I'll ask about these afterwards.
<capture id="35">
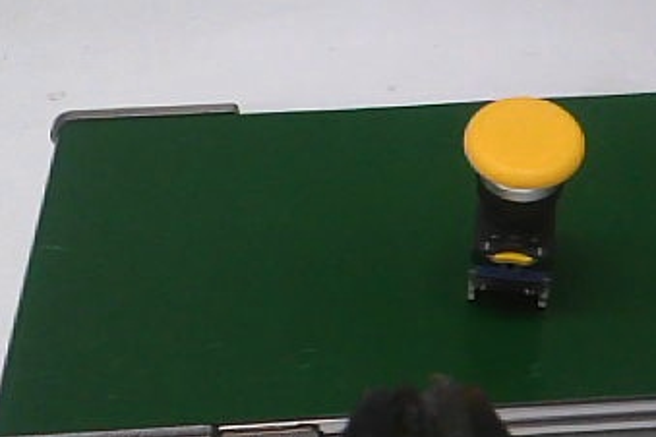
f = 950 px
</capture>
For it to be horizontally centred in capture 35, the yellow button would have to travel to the left.
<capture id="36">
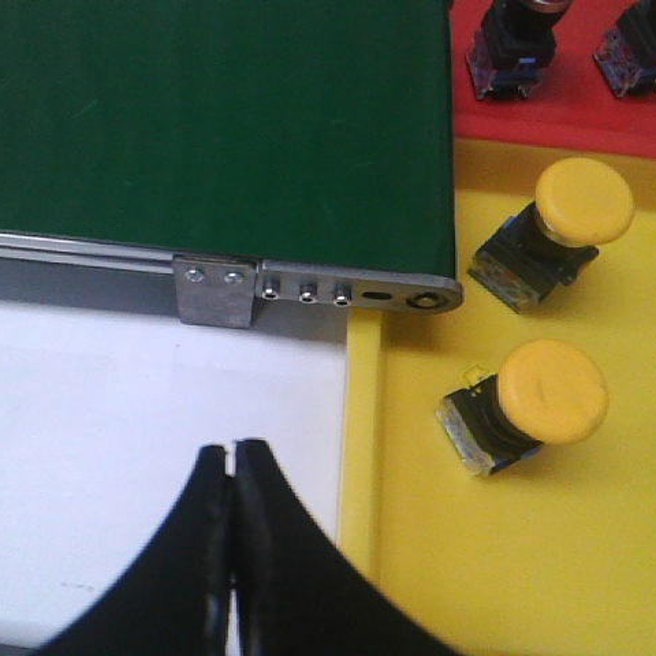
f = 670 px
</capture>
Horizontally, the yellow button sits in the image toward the right.
